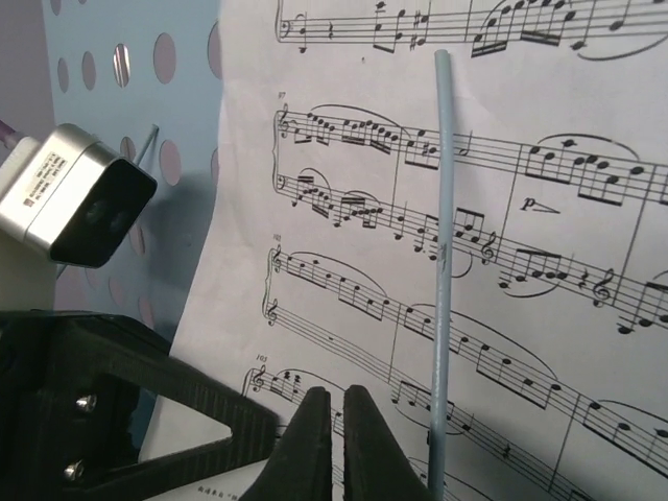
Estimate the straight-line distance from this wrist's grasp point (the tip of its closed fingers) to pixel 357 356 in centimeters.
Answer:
4.0

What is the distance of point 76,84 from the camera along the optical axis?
257 millimetres

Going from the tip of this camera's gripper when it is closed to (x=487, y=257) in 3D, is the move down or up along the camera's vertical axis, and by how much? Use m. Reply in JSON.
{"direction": "up", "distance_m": 0.033}

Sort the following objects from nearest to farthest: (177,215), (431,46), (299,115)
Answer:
1. (431,46)
2. (299,115)
3. (177,215)

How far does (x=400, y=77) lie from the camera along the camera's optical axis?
0.120 m

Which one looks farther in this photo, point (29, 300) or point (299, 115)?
point (29, 300)

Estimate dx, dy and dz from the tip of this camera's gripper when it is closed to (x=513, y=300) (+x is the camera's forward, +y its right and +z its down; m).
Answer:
(0.013, 0.041, -0.023)

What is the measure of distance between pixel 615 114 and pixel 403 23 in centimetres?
5.5

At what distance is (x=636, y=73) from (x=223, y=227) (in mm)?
131

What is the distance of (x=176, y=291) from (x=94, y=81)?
125mm

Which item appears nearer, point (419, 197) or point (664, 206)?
point (664, 206)

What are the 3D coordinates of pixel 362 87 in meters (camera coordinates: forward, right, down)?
(0.126, 0.008, -0.046)

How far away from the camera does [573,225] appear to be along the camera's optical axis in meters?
0.097

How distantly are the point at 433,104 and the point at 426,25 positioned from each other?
0.062 ft

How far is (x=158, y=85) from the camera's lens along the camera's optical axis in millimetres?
194

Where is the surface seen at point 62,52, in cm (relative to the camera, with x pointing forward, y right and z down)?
(26.4, -16.1, -11.7)

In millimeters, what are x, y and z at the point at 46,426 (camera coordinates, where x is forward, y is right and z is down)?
(139, -90, 55)

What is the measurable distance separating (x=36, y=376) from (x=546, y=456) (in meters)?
0.147

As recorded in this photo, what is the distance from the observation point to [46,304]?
0.169 metres

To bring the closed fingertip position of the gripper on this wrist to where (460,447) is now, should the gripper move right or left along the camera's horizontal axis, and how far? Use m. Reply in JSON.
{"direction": "right", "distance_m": 0.032}

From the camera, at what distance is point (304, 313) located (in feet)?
0.476

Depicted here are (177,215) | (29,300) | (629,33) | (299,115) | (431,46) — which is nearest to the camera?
(629,33)

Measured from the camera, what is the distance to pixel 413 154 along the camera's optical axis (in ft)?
0.395

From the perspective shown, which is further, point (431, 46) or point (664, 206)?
point (431, 46)

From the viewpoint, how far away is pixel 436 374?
0.116 m

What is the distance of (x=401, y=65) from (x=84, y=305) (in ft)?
0.975

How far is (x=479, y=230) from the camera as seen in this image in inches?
4.37
